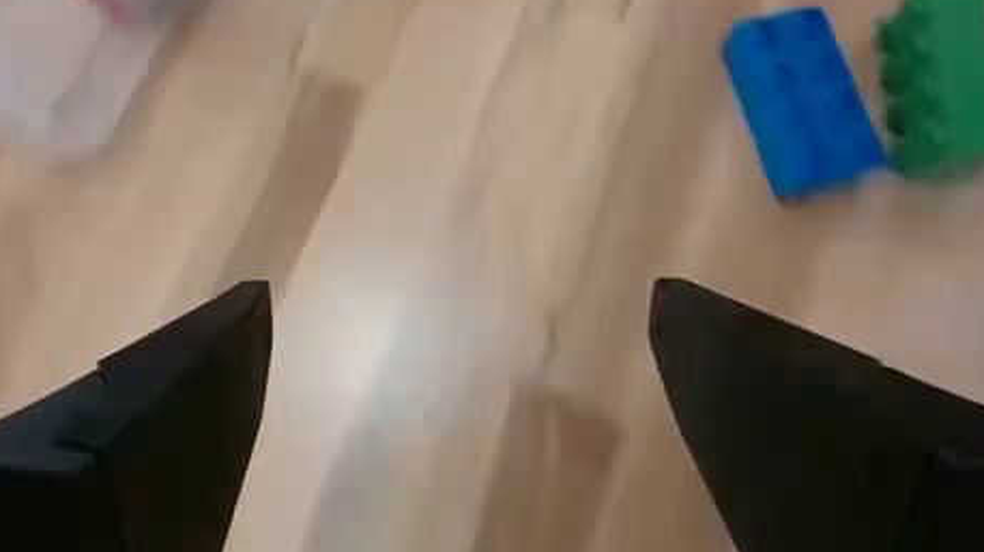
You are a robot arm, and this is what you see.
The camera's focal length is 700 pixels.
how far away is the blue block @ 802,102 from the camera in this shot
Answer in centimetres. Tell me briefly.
The z-distance from the camera to the blue block @ 802,102 is 24.3 centimetres.

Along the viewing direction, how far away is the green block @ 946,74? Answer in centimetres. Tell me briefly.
The distance between the lens and the green block @ 946,74 is 23.0 centimetres.

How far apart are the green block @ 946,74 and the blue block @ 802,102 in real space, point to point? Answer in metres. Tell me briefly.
Straight-line distance, the green block @ 946,74 to the blue block @ 802,102: 0.044 metres.

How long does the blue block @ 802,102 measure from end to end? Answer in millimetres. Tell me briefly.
The longest visible dimension of the blue block @ 802,102 is 68 millimetres.

